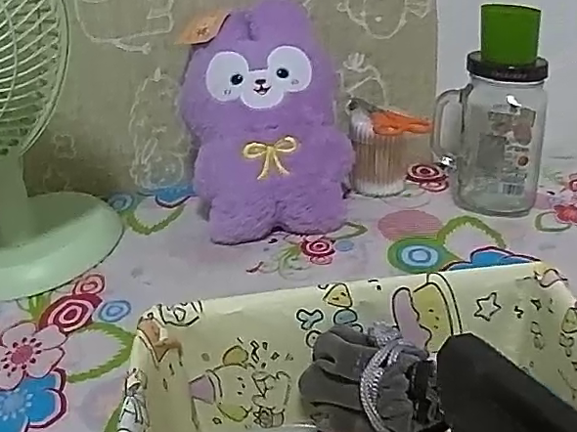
For someone behind the camera facing the same way, is the green lid on their left-hand side? No.
Sweeping the green lid farther from the purple plush: fingers go on which side of the green lid, right or left, in the camera view? Left.
Suppose the image is mirrored top-to-bottom; is the purple plush then positioned lower in it than the green lid? No.
If your eyes travel up the frame, which of the purple plush or the green lid is the final one they meet? The green lid.
